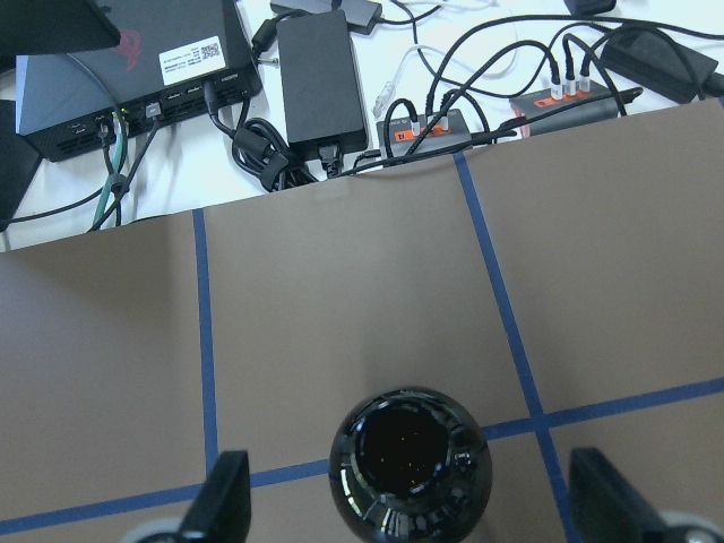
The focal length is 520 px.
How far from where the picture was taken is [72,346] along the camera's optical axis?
439mm

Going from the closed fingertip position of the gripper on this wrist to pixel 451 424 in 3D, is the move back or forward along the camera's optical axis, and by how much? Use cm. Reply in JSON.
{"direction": "forward", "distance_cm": 6.2}

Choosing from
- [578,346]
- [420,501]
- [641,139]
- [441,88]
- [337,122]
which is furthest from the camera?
[441,88]

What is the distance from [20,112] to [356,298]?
0.45 meters

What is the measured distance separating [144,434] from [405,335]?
21.6cm

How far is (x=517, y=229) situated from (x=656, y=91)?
0.888ft

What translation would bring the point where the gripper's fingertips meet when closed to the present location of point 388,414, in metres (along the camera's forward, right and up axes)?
(0.039, -0.004, 0.003)

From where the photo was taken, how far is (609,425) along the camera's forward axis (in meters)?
0.37

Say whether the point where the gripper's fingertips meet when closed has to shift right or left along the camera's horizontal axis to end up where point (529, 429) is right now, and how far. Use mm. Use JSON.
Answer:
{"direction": "right", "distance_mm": 105}

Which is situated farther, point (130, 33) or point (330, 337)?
point (130, 33)

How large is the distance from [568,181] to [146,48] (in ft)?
1.58

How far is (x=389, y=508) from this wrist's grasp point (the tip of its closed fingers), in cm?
6.1

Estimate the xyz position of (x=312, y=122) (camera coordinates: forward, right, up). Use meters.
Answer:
(0.557, -0.058, 0.157)

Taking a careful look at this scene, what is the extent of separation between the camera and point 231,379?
16.25 inches

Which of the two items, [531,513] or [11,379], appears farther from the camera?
[11,379]

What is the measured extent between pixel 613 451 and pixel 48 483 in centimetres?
41.6

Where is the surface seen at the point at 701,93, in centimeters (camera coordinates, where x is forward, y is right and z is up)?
(52.2, 33.6, 17.8)

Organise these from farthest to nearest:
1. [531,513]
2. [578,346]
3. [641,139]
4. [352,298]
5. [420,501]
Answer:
[641,139] > [352,298] > [578,346] > [531,513] > [420,501]

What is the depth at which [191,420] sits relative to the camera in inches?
15.87

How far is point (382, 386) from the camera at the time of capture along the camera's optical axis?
15.67 inches

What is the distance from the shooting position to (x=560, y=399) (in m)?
0.38

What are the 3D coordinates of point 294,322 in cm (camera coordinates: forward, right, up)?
(42.6, -5.9, -4.3)

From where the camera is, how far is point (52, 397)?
1.387 feet

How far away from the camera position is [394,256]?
440 millimetres

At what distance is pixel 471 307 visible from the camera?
1.362ft

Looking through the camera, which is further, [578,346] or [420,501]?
[578,346]

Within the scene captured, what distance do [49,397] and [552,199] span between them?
447 millimetres
